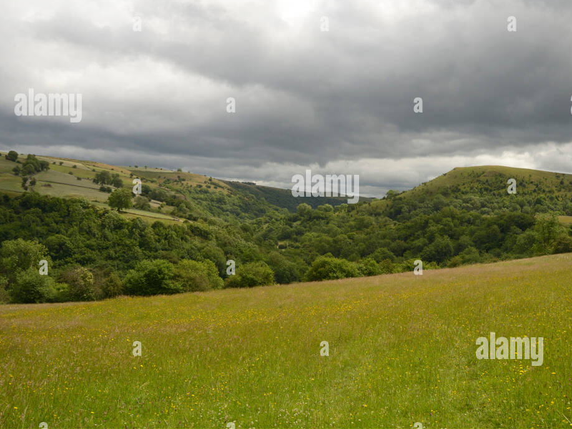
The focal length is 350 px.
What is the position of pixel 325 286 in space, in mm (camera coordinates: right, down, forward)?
(3354, 5882, 27585)

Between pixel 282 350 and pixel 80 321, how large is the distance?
13036 mm

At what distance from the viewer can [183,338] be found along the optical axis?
1327 cm

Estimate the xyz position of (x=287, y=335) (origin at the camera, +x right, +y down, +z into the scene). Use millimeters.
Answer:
(137, 4451, 12669)

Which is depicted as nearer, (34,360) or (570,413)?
(570,413)

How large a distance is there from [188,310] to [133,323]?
12.2ft

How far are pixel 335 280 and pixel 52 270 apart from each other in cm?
7182

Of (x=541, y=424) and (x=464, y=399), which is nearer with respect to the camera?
(x=541, y=424)

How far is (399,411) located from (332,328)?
678 cm

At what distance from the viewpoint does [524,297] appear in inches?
563

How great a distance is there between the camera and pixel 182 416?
684cm

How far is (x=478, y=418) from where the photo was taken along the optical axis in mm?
5666

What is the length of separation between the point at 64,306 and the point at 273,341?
20.4m

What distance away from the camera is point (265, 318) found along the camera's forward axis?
16.3 metres

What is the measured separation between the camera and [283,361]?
32.2 feet

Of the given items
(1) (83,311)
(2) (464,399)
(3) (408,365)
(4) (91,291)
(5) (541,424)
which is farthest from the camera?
(4) (91,291)

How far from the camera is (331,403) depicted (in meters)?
6.84

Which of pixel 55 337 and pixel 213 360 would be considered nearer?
pixel 213 360

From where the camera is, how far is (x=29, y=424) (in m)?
6.88

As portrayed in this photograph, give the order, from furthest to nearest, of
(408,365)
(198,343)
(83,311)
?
(83,311) → (198,343) → (408,365)

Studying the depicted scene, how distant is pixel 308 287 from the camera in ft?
92.4

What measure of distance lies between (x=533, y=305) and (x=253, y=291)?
2010 centimetres

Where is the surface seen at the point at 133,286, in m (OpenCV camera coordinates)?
(-14.96, 7.28, 36.72)
